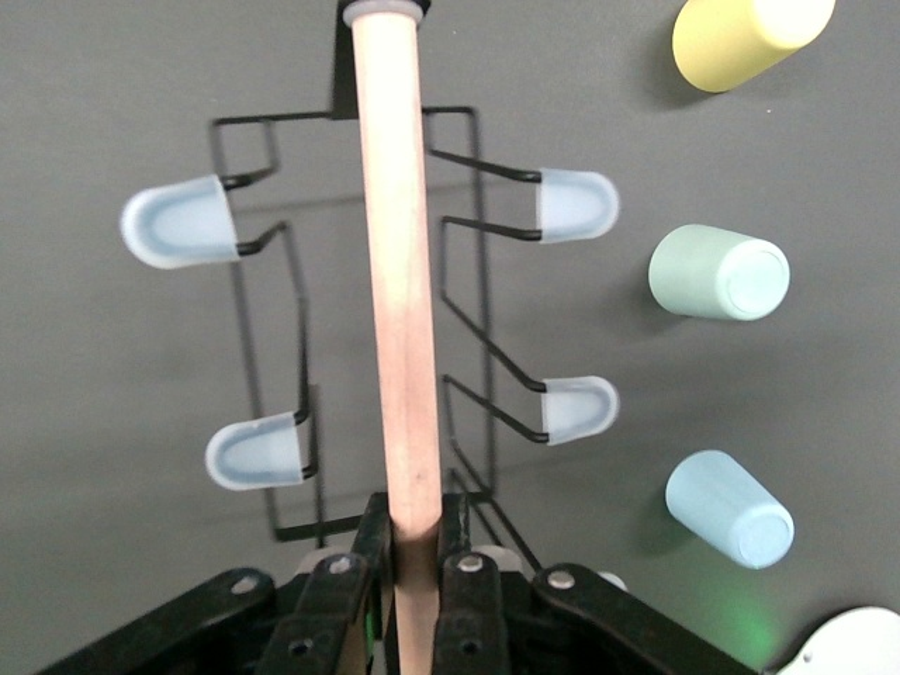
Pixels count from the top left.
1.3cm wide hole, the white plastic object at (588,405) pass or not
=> No
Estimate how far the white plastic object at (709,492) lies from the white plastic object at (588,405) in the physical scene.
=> Roughly 35.2cm.
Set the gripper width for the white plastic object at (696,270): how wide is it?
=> Something like 6.4cm.
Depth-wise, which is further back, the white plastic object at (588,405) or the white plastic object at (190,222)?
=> The white plastic object at (588,405) sits farther back.
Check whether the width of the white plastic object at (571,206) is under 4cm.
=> Yes
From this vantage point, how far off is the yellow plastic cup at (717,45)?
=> Close to 37.9cm.
